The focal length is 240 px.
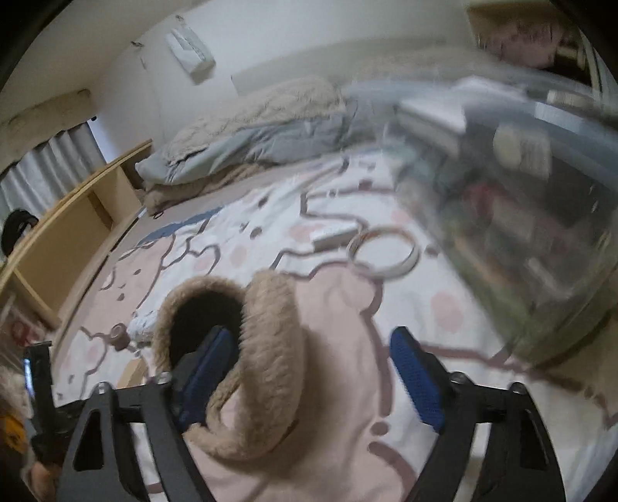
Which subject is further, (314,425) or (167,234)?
(167,234)

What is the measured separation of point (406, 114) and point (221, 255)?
349mm

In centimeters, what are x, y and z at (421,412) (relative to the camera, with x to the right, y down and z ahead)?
(4.2, 5.5, 7.1)

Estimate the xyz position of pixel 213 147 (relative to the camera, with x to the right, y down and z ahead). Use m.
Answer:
(-0.326, -0.395, 0.677)

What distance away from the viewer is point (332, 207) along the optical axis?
15.32 inches

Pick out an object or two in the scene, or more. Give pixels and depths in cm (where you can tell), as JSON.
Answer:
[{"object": "white wall", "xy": [290, 34]}, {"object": "fleece hat", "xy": [251, 359], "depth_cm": 11.0}]

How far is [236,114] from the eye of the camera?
27.05 inches

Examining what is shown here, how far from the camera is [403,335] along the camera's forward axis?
0.327 feet

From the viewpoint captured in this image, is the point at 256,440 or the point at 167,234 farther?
the point at 167,234

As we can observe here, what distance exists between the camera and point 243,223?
434 mm

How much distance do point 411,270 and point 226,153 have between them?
685mm

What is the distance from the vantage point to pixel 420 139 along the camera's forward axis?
0.573 feet

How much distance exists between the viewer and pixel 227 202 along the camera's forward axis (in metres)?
0.621

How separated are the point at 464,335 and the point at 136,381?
1.298ft

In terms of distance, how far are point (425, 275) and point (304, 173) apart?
1.066 ft

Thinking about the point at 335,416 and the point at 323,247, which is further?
the point at 323,247

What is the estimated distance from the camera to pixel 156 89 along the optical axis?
79.4 centimetres

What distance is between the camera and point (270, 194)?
1.476 ft
